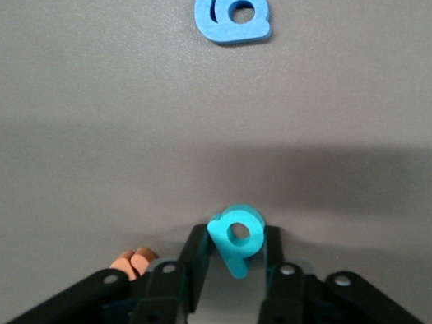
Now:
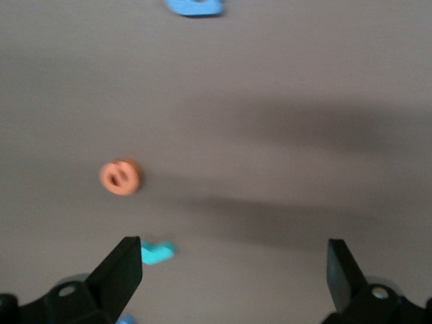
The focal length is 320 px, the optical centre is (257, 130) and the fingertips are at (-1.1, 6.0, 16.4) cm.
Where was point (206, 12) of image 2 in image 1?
[249, 35]
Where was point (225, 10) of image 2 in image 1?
[270, 32]
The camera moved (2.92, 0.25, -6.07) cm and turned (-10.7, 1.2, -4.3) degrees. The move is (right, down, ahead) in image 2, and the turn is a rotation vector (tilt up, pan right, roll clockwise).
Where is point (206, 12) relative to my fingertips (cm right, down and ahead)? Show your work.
Match in image 1: (249, 35)
Lens distortion: small
With the camera's turn undone = (249, 35) rotated by (10.7, -1.2, 4.3) degrees = (251, -35)
Shift in y = -35 − 12 = -47 px
Pixels from centre = -35 − 130 = -165 px
Depth = (focal length × move down − pixels from centre × move ahead) / shift = (320 × 0.25 − (-165) × (-6.07)) / (-47) = (80 − 1001.55) / (-47) = -921.55 / (-47) = 19.6 cm
Right of the camera = (x − centre x) × depth / focal length = (206 − 257) × 19.6 / 320 = -3.1 cm
Down from the camera = (y − centre y) × depth / focal length = (12 − 130) × 19.6 / 320 = -7.2 cm
Offset = (right, down, depth) − fingertips = (-3.1, -7.2, 19.6) − (-1.1, 6.0, 16.4) = (-2.0, -13.2, 3.2) cm
If I closed now, would that point be between the fingertips? no
